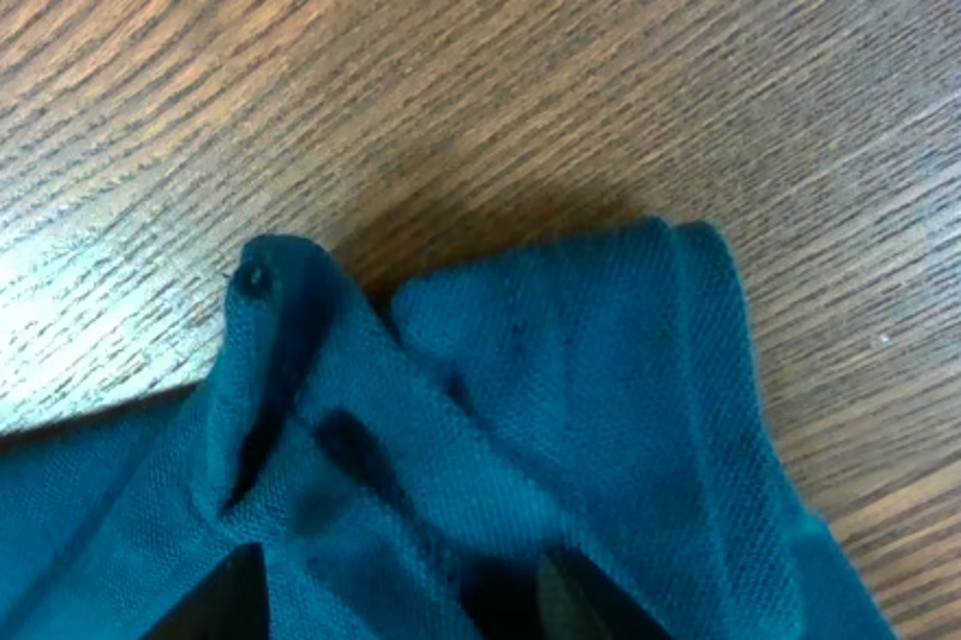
### Is the blue fabric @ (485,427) at a distance of less than 5 cm from the tips of the gripper fingers? Return a boolean.
True

